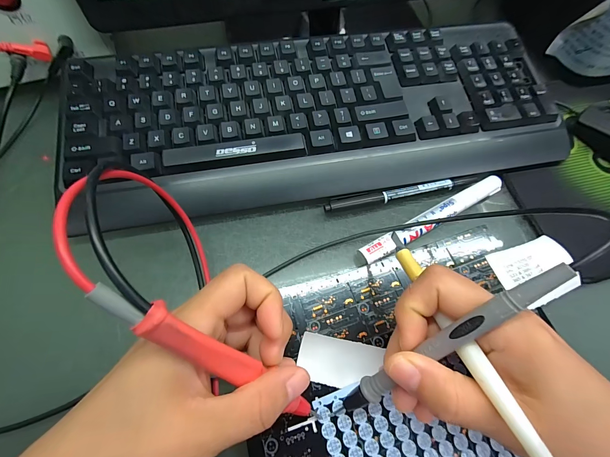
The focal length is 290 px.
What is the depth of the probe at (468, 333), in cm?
14.1
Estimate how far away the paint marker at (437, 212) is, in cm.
23.9
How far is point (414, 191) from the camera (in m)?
0.25
